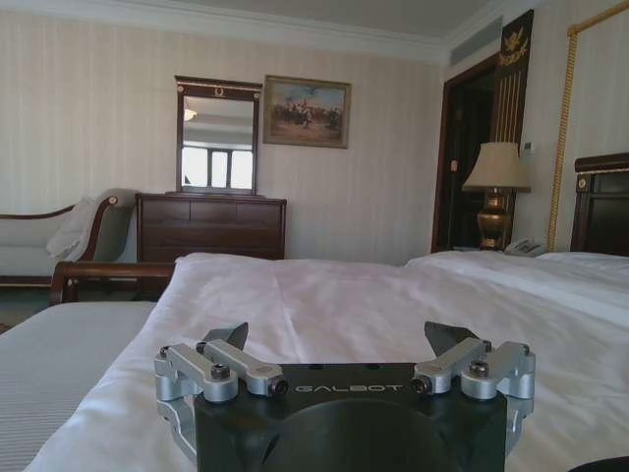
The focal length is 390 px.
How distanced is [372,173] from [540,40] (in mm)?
1654

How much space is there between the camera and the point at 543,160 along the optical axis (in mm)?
2493

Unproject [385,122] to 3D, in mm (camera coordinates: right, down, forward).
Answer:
(659, -1139, 3711)

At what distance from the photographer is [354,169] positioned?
369.7 centimetres

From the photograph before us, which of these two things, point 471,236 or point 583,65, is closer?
point 583,65

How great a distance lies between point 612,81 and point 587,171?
1.593 feet

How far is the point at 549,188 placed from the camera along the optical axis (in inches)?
95.94

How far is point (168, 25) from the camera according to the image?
3246 mm

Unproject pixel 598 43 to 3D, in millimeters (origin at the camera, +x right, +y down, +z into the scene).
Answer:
(1563, -1101, 2149)

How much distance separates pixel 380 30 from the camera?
3.566m

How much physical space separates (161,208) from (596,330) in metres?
2.792

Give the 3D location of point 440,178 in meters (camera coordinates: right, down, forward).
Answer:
(1.202, -0.612, 3.766)

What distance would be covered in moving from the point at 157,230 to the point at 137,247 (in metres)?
0.204

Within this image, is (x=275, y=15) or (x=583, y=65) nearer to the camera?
(x=583, y=65)

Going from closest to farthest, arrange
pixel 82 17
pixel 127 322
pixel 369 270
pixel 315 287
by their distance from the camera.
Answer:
1. pixel 315 287
2. pixel 127 322
3. pixel 369 270
4. pixel 82 17

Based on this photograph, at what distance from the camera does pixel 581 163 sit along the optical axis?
6.982ft

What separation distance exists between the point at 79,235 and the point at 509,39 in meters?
3.411

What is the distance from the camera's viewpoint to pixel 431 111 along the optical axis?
12.435 ft

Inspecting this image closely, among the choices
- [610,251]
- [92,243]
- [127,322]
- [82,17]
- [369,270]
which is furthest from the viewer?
[82,17]

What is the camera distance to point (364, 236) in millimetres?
3785

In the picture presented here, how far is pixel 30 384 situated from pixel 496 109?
124.83 inches

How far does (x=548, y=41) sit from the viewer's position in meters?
2.492

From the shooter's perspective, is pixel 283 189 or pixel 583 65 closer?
pixel 583 65
